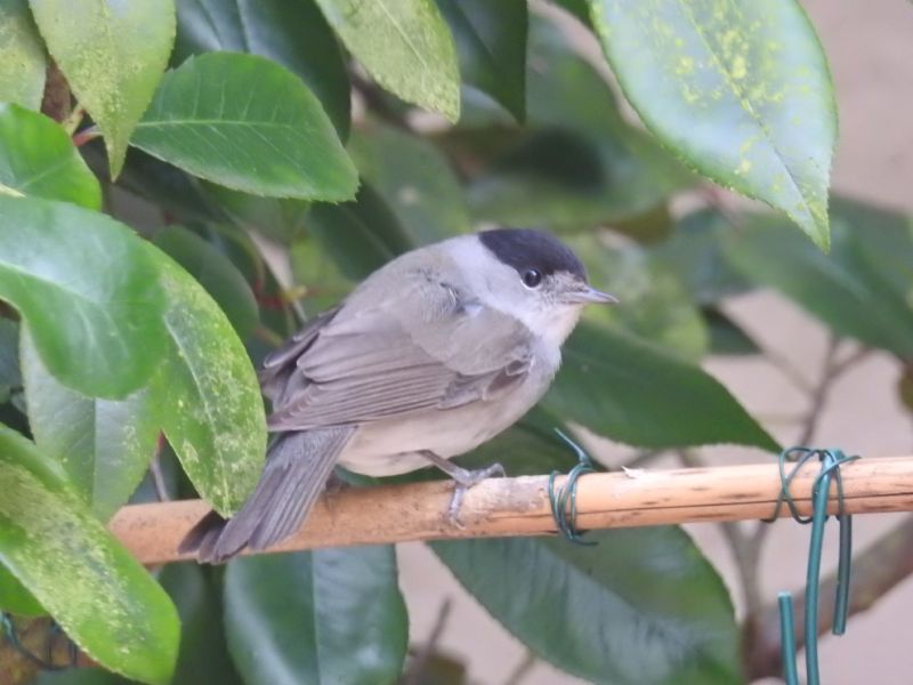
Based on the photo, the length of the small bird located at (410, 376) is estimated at thirteen centimetres.
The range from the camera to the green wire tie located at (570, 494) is forty-nine centimetres.
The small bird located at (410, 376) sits fifty-eight centimetres from the camera.
